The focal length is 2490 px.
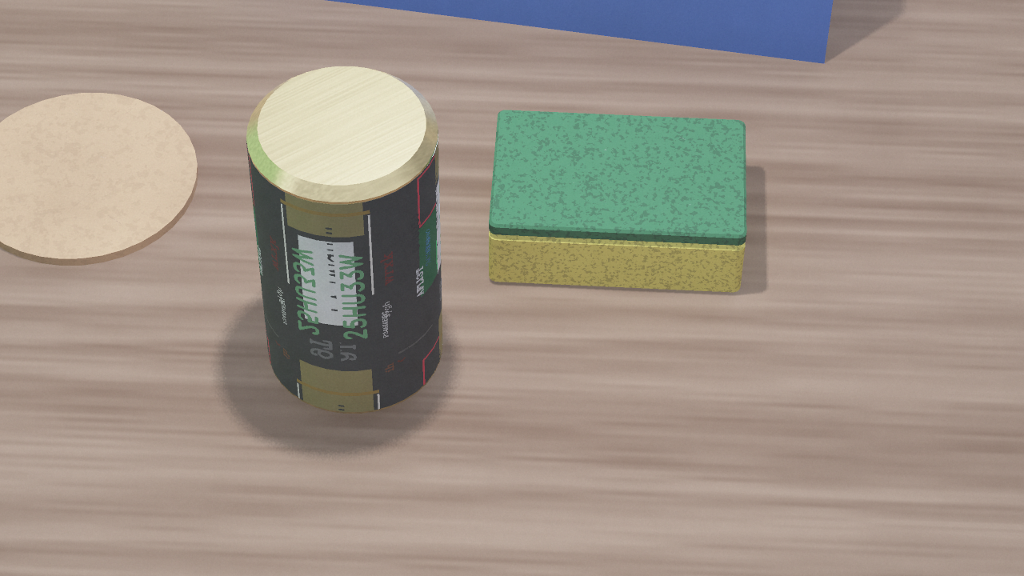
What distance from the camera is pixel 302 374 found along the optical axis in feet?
2.99

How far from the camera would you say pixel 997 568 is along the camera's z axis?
0.88 meters

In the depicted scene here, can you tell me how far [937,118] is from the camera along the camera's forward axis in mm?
1033

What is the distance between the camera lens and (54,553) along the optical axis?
0.88 meters

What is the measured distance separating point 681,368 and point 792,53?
0.18m

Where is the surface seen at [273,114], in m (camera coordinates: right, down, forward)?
(-0.082, -0.060, 0.858)

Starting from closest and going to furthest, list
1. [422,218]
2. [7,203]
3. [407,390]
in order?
[422,218]
[407,390]
[7,203]

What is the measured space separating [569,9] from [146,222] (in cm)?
20.5

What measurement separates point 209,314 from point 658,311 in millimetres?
173

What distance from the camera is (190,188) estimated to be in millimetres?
998

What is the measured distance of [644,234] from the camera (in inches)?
37.15

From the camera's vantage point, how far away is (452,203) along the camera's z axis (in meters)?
1.00

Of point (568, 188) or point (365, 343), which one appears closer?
point (365, 343)

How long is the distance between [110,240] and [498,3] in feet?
0.66

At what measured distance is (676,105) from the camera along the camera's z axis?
103.7 centimetres

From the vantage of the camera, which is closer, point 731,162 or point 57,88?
point 731,162

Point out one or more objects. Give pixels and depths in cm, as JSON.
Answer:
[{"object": "can", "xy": [348, 237], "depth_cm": 85.0}, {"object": "coaster", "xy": [91, 178], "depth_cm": 100.1}]

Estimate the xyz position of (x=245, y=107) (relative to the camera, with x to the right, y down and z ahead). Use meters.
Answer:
(-0.111, -0.075, 1.034)
